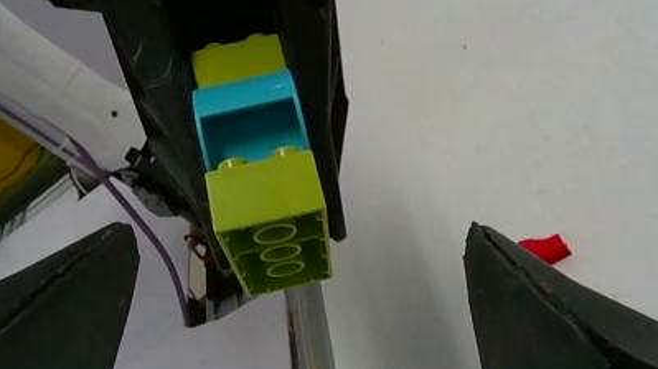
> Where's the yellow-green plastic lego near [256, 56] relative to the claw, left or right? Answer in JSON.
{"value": "left"}
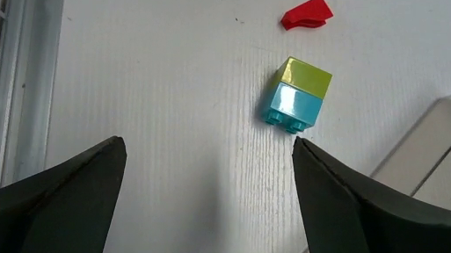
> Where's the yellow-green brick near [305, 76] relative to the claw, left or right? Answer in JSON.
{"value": "right"}
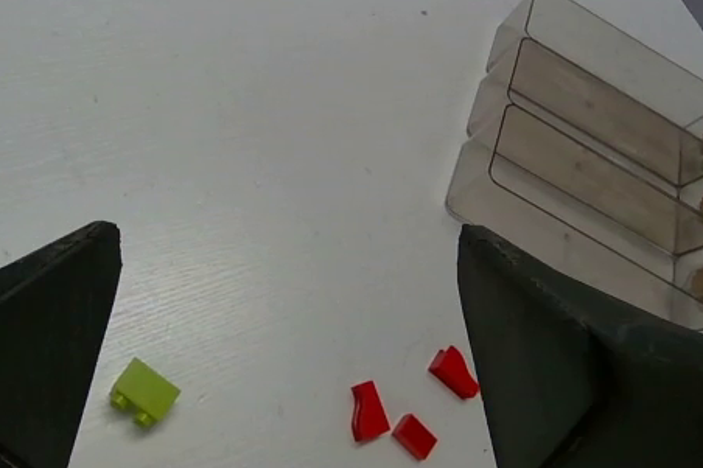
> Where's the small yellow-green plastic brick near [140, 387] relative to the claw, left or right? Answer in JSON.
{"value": "left"}
